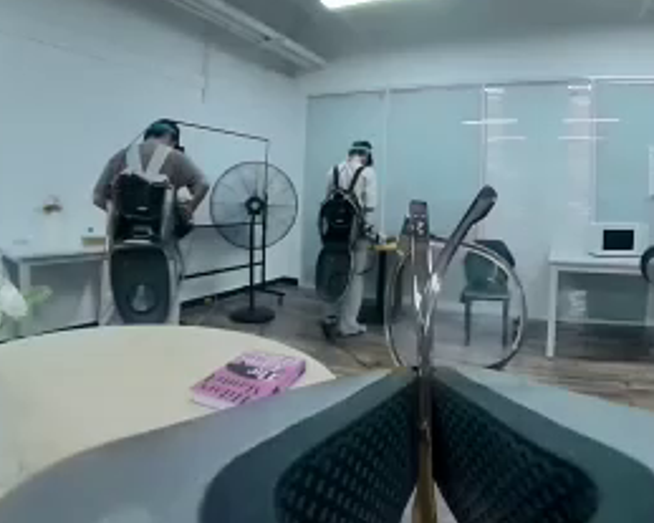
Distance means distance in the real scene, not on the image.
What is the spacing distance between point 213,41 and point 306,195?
2.059m

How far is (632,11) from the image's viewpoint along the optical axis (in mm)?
2407

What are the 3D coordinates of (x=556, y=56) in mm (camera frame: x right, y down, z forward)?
(2201, -1959, 2914)

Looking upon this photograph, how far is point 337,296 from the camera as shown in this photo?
2.987m

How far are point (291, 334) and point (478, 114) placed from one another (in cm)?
275.3

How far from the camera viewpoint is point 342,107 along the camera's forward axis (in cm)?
426.6

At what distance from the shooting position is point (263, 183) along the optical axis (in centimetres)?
372.8

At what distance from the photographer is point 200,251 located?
378.4 cm

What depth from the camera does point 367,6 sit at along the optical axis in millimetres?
3895

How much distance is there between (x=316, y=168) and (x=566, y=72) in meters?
3.006

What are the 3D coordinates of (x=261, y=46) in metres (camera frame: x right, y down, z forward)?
(-0.843, -2.422, 4.006)

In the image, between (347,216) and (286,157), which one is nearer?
(347,216)

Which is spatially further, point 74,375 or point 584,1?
point 584,1

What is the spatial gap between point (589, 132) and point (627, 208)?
0.809 m

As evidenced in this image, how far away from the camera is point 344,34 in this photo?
4.121 m

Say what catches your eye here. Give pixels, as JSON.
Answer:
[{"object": "glasses", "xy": [453, 284]}]

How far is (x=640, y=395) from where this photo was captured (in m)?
1.806
